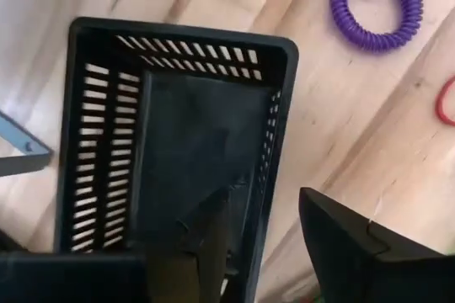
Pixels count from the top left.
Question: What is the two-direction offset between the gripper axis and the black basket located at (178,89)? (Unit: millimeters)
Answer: Left 52 mm, then up 34 mm.

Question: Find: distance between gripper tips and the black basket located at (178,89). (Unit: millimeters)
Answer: 105 mm.

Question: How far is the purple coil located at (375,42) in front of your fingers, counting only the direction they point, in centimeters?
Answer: 6.7 cm.

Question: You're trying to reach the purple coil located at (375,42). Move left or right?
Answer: Right.

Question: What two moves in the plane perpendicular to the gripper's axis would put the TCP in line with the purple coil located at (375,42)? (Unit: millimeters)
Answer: Right 64 mm, then up 62 mm.

